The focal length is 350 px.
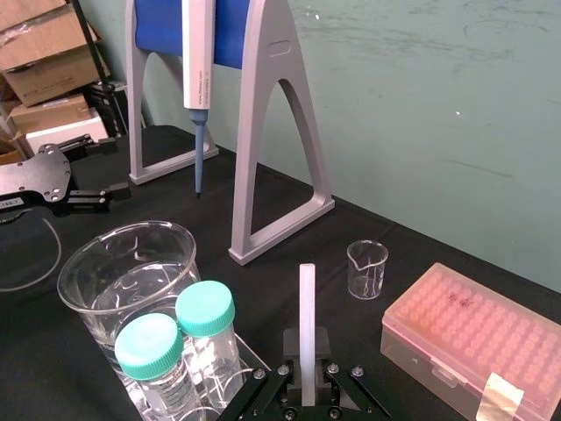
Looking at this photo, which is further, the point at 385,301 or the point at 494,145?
the point at 494,145

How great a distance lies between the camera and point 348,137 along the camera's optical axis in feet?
2.58

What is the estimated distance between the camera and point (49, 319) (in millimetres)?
356

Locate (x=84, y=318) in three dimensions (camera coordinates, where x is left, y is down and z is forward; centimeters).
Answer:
(12.8, 6.6, 22.0)

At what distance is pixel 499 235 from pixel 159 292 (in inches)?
25.02

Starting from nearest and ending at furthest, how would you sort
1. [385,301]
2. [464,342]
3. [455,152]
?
[464,342], [385,301], [455,152]

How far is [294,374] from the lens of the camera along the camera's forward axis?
0.15 metres

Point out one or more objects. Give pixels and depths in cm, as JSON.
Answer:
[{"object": "stirring rod", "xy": [307, 316], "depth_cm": 15.3}]

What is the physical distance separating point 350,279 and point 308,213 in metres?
0.13

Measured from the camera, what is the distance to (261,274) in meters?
0.40

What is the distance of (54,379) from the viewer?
30.1cm

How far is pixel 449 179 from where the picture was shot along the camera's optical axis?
0.66m

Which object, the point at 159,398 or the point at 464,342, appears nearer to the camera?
the point at 159,398

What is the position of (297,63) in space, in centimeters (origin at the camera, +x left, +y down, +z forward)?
(-1.4, -15.2, 34.2)

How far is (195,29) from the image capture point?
13.09 inches

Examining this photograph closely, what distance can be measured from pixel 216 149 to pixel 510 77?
495mm

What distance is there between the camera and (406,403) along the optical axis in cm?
26.8

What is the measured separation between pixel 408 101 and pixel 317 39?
0.784 ft
